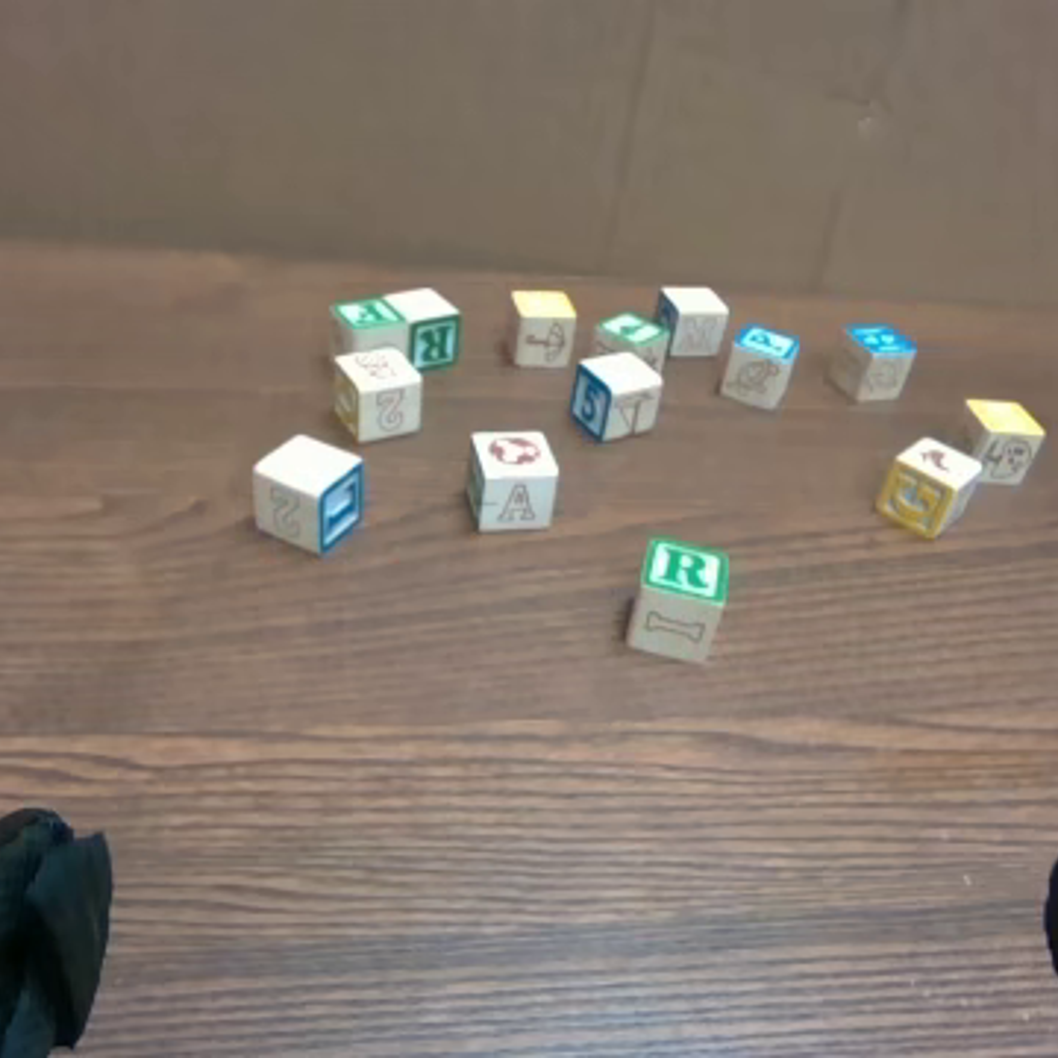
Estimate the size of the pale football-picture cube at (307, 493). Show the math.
True size ~ 4.2 cm
Endpoints: (255, 474), (359, 513)
Size in the image = sqrt((359 - 255)**2 + (513 - 474)**2) = 111 px
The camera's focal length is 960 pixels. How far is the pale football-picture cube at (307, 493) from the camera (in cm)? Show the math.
Distance = focal length * true size / size in the image = 960 * 4.2 / 111 = 36.3 cm
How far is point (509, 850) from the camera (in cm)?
27.6
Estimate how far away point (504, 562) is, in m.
0.378
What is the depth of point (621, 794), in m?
0.296
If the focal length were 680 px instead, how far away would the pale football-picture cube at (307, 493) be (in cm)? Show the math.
Distance = focal length * true size / size in the image = 680 * 4.2 / 111 = 25.7 cm
